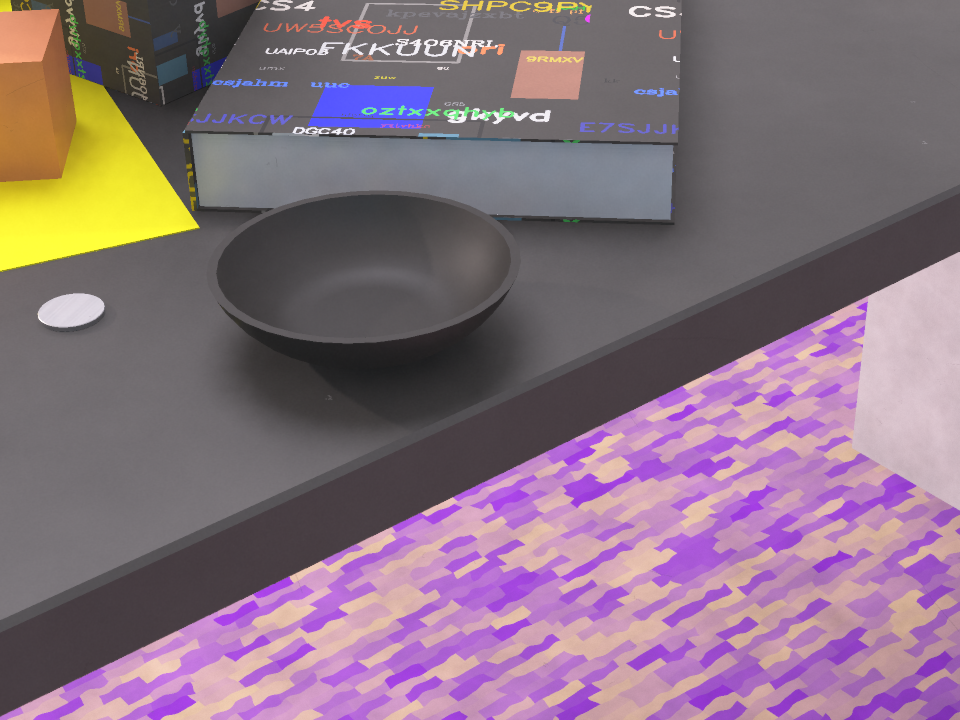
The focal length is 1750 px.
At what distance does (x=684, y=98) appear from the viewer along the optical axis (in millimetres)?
698

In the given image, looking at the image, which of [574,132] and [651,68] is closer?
[574,132]

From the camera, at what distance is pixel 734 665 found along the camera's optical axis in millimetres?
1434

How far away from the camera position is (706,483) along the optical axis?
1.647 m

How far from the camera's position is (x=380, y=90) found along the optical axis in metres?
0.633

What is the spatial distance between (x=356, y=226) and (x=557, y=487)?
108.7 cm

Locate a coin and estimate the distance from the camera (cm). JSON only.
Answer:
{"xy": [71, 312], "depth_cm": 56.2}

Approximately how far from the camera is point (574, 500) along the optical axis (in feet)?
5.345

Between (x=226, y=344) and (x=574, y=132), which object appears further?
(x=574, y=132)

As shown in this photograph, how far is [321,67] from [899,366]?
105.2 cm

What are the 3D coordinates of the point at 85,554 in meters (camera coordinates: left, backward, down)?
(0.103, -0.459, 0.051)

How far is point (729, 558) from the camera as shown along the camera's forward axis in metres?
1.552

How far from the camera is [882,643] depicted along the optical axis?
1453mm

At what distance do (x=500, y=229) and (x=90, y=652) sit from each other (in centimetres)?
18.7

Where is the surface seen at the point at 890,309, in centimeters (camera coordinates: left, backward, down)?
(-37.1, -158.4, -4.6)

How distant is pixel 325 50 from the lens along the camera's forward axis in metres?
0.666

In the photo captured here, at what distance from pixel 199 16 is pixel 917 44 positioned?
11.77 inches
